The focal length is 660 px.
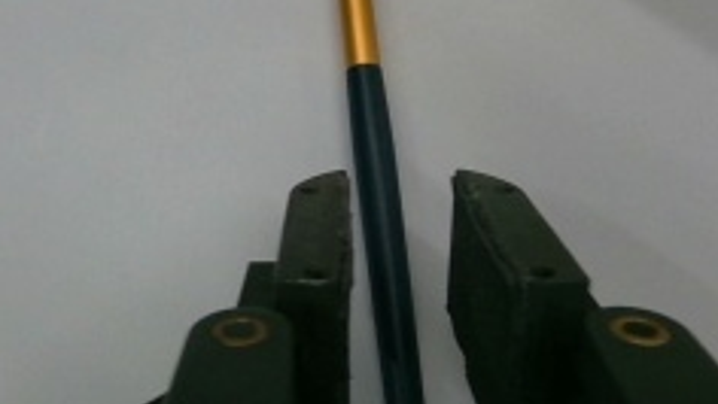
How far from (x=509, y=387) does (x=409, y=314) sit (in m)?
0.04

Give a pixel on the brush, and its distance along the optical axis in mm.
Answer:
(372, 126), 128 mm

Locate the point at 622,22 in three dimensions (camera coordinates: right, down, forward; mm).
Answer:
(56, -39, 142)

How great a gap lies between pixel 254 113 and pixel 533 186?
56 mm

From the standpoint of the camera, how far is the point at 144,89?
0.430 ft

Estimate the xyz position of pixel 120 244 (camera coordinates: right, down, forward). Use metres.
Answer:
(-0.044, 0.008, 0.120)

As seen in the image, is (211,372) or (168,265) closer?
(211,372)

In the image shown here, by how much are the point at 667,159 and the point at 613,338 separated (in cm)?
7.4

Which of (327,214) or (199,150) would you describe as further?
(199,150)

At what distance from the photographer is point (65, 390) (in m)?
0.11

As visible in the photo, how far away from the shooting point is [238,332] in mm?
70

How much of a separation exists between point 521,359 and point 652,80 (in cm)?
8.6

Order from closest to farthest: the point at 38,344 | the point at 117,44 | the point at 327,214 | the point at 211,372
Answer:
the point at 211,372
the point at 327,214
the point at 38,344
the point at 117,44

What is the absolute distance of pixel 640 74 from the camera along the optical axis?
0.451 feet

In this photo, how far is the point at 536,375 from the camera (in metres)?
0.08

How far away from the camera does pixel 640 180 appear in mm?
130

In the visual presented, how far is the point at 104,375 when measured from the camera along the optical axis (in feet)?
0.37

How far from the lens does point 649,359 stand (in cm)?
6.7
